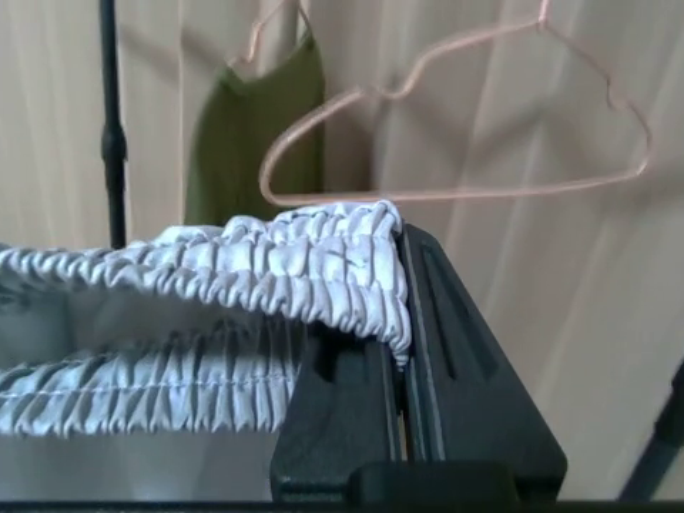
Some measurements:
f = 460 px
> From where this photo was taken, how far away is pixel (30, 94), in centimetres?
~86 cm
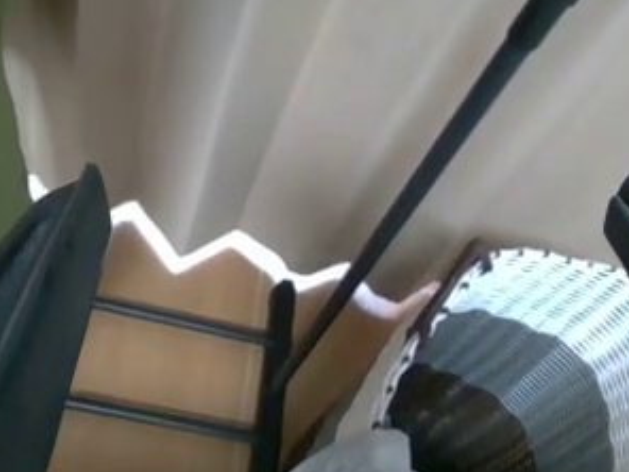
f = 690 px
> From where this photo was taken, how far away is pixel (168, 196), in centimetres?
~115 cm
